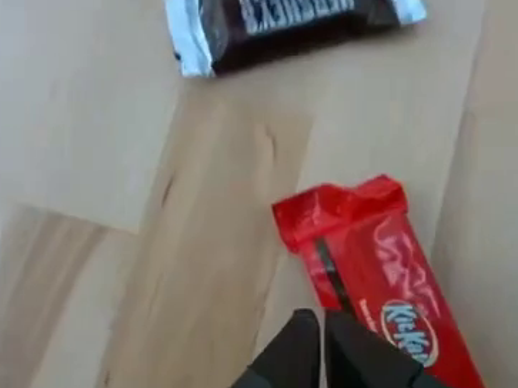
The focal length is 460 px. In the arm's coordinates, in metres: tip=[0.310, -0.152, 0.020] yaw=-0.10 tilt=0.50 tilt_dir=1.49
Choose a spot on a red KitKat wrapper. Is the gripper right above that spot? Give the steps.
Red KitKat wrapper: pixel (391, 308)
Spot straight below the gripper: (315, 327)
Gap right in the picture ≈ 0.020 m
Gap up in the picture ≈ 0.005 m
Picture right, in the arm's axes = (cos(yaw), sin(yaw)) = (cos(-0.10), sin(-0.10)) = (0.995, -0.100)
Picture up, in the arm's axes = (-sin(yaw), cos(yaw)) = (0.100, 0.995)
Move = gap right × picture right + gap up × picture up = 0.020 × (0.995, -0.100) + 0.005 × (0.100, 0.995) = (0.020, 0.003) m
Goal = tip + move = (0.310, -0.152) + (0.020, 0.003) = (0.330, -0.149) m
Length of the move = √(0.020² + 0.003²) = 0.02022 m
Lined up (within 0.02 m)? 0.02022 ≥ 0.02, so no
